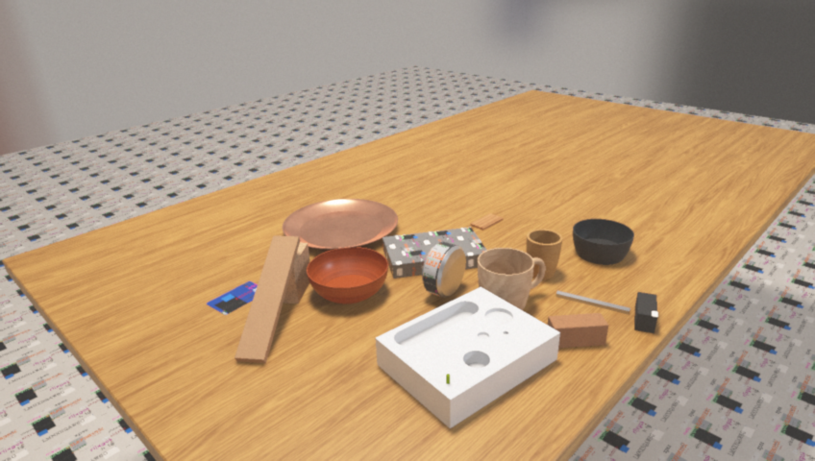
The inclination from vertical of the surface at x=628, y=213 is 90 degrees.
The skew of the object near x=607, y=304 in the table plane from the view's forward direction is 61 degrees.
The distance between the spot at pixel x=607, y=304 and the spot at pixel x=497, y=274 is 7.4 in.
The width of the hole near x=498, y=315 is 1.6 in.
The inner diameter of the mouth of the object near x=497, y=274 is 3.2 in.
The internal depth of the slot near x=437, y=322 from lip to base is 0.8 in.
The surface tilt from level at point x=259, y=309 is 26 degrees.
